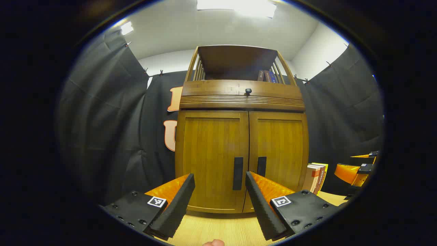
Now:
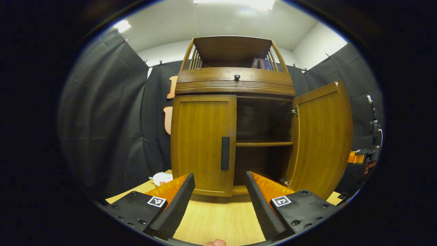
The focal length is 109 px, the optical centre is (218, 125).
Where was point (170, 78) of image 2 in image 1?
[171, 90]
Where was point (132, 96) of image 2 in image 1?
[131, 107]
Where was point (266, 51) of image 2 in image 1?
[271, 62]
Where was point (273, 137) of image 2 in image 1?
hidden
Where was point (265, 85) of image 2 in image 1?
[276, 100]
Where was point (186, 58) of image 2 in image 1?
[190, 68]
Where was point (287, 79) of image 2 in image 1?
[296, 93]
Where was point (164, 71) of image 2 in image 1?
[165, 82]
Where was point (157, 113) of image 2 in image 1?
[157, 126]
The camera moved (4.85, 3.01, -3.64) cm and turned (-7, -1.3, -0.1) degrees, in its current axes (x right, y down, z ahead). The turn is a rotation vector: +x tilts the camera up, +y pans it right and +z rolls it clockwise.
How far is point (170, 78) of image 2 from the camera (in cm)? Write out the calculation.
In image 1: (171, 90)
Lens distortion: too large to triangulate
Depth ≈ 98.8 cm
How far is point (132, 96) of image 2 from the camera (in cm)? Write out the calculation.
In image 1: (131, 107)
Lens distortion: too large to triangulate
Depth ≈ 79.4 cm
